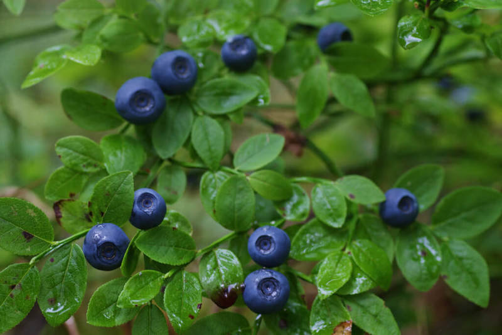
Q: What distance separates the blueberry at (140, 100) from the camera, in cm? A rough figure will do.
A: approximately 12cm
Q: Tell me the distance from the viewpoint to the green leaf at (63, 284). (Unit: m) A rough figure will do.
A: approximately 0.10m
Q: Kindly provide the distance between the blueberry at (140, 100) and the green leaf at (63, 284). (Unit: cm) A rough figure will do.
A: approximately 3cm
